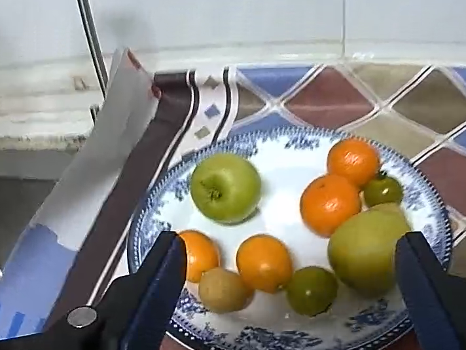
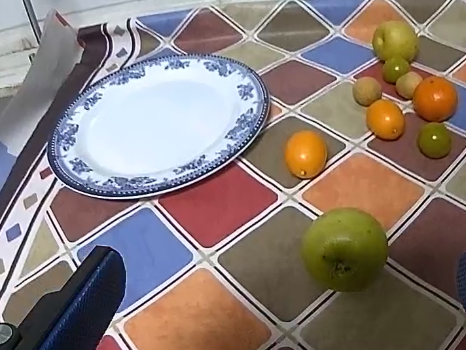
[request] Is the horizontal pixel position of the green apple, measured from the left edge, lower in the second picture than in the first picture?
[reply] No.
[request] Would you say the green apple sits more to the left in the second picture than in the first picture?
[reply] No.
